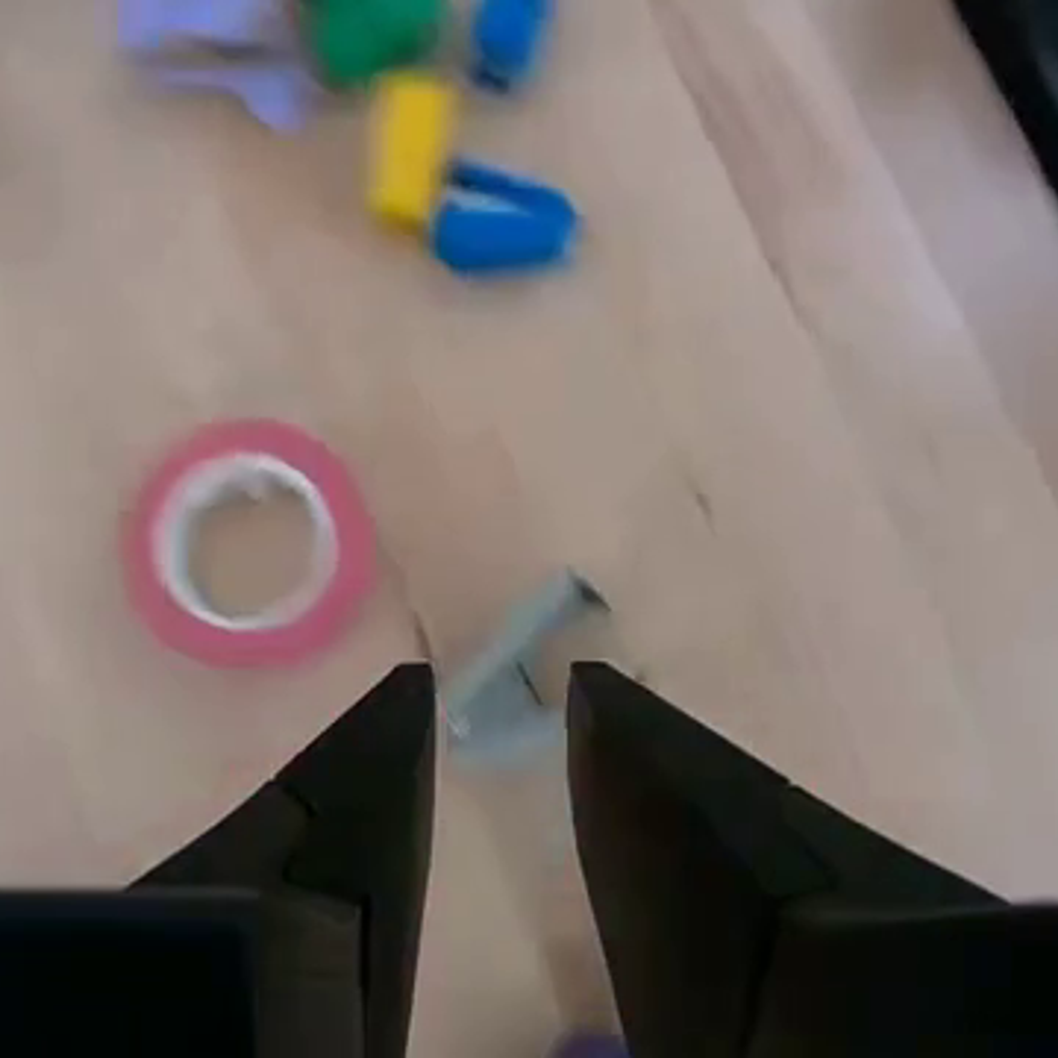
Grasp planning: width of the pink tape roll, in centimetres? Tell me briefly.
It's about 6.1 cm across.
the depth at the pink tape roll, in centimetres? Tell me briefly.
The pink tape roll sits about 23.8 cm away.
